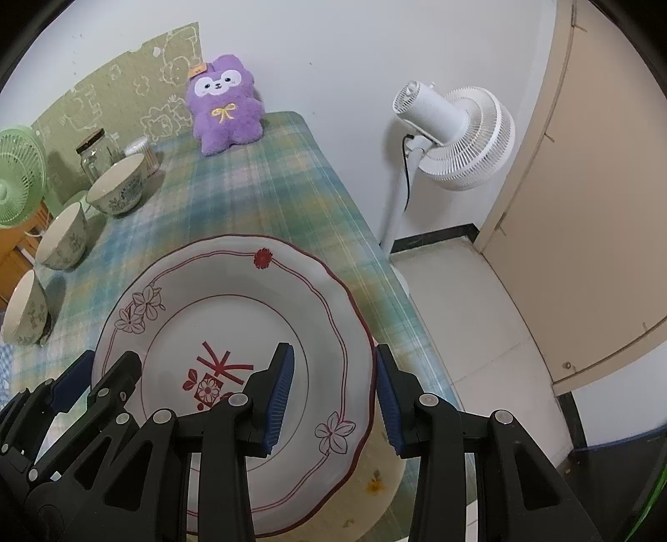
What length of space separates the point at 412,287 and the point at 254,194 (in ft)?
2.939

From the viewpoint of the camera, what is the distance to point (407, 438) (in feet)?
0.220

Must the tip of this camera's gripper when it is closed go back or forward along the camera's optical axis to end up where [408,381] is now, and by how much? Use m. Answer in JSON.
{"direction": "back", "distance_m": 0.039}

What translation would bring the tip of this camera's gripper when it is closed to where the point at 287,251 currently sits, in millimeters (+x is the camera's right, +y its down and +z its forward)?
(-27, -56, 14)

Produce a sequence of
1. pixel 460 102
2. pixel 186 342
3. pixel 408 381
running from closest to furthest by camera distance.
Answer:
pixel 408 381
pixel 186 342
pixel 460 102

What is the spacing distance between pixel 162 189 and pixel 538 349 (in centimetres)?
144.4

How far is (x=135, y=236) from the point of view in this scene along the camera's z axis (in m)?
0.287

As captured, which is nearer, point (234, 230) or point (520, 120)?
point (234, 230)

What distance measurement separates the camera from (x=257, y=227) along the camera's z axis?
28.1 centimetres

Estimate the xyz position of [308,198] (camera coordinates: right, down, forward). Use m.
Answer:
(-0.029, -0.108, 0.306)

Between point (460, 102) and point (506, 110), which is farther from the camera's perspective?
point (460, 102)

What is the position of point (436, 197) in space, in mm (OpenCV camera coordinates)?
(418, -354, 928)

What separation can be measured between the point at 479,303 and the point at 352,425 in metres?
1.137

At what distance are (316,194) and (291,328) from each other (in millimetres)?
217

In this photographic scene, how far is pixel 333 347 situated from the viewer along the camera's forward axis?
0.121m

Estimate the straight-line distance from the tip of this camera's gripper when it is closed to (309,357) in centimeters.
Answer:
1.4

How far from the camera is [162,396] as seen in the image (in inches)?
4.84

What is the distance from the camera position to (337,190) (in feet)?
1.029

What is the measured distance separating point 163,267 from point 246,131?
1.159ft

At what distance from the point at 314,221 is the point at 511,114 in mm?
912

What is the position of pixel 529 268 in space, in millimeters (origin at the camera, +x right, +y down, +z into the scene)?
(856, -74, 874)

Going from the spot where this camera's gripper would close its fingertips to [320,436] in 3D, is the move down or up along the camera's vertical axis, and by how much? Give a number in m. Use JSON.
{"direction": "down", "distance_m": 0.035}

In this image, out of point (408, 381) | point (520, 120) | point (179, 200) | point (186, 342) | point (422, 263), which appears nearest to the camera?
point (408, 381)

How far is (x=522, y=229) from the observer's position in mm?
853

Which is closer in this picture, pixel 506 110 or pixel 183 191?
pixel 183 191

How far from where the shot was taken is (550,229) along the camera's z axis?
27.82 inches

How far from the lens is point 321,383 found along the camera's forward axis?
0.399ft
